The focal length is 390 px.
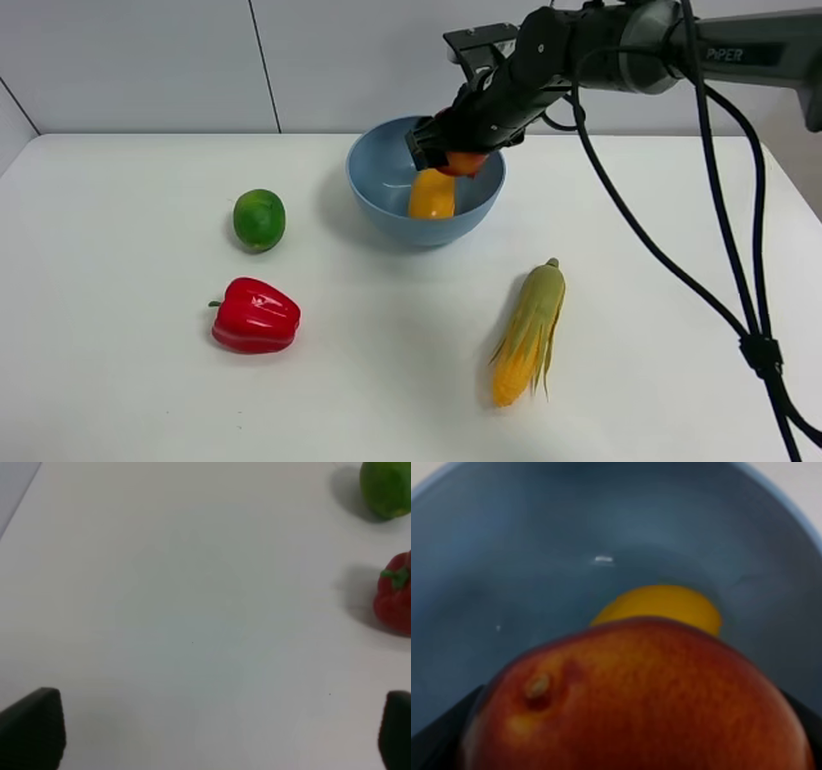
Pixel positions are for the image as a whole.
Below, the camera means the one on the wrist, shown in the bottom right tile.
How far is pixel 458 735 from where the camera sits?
0.339 feet

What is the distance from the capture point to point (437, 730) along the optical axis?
97 millimetres

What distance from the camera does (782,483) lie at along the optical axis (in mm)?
240

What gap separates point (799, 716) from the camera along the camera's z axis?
0.351ft

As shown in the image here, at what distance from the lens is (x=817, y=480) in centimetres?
23.9

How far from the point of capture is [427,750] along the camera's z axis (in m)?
0.090

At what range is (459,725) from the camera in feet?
0.346
